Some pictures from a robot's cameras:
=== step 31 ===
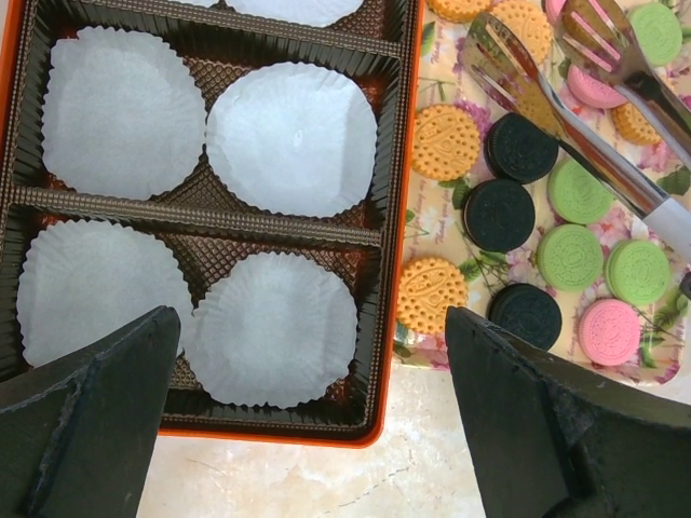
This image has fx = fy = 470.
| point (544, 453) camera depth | 8.9 cm |
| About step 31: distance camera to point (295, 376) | 27.3 cm |
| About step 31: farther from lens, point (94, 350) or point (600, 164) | point (600, 164) |
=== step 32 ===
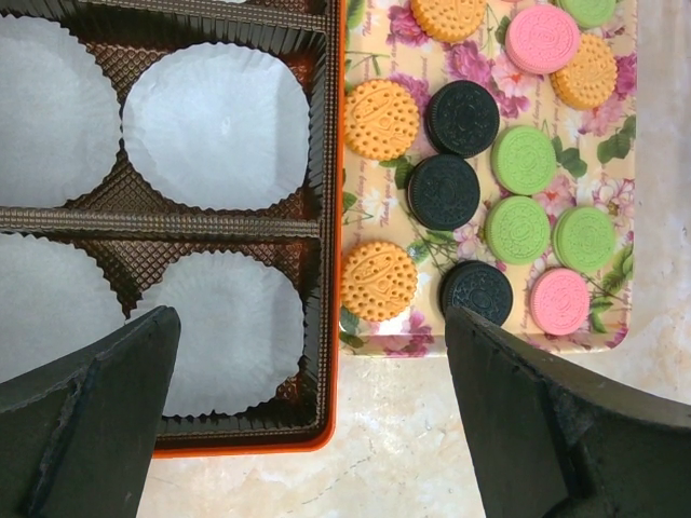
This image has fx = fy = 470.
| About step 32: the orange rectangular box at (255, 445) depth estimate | 22.0 cm |
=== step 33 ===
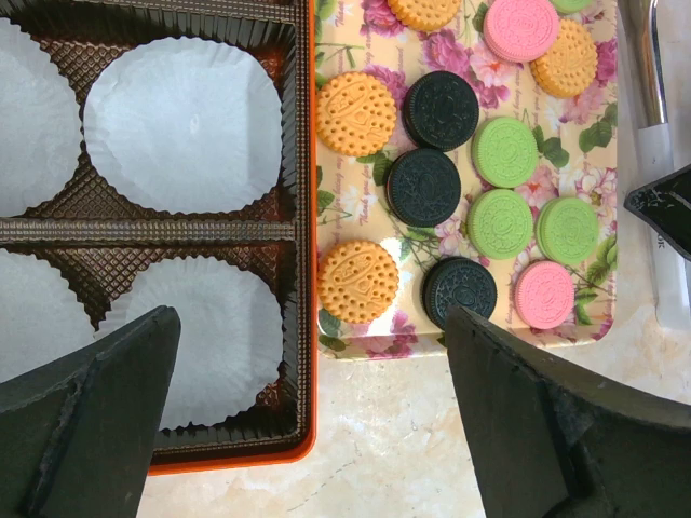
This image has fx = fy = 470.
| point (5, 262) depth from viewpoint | 20.7 cm |
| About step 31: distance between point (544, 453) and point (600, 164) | 18.1 cm |
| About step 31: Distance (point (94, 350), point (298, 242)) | 16.4 cm |
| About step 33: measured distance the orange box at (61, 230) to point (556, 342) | 29.0 cm |
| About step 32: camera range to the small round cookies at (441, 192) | 28.5 cm |
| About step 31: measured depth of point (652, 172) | 34.2 cm |
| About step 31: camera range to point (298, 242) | 26.0 cm |
